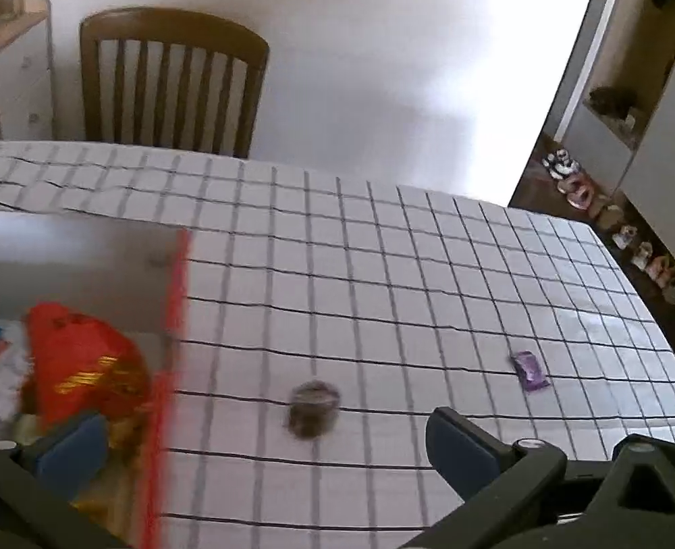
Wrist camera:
Question: How far from the camera would you say the table near (408, 273) is?
Answer: around 489 mm

Question: What's the depth of the box near (3, 260) in this frame?
Answer: around 294 mm

Question: between pixel (295, 82) and pixel (112, 46) which is further from camera
Answer: pixel (295, 82)

Question: Guess how far pixel (597, 5) is from the lens.
Answer: around 2317 mm

